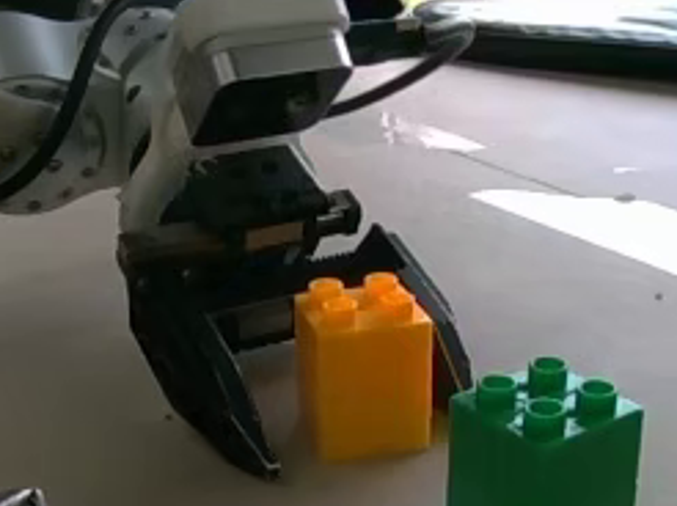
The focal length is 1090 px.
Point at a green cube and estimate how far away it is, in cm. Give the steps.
Pixel: (549, 441)
Opposite edges: (449, 469), (635, 479)
Span in pixels = sqrt((635 - 449)^2 + (479 - 469)^2) = 186 px
Physical span ≈ 4.2 cm
Depth = focal length * physical span / span in pixels = 1090 * 4.2 / 186 = 24.6 cm
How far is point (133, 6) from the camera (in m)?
0.363
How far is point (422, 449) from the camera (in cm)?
30.0
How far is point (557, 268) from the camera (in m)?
0.414
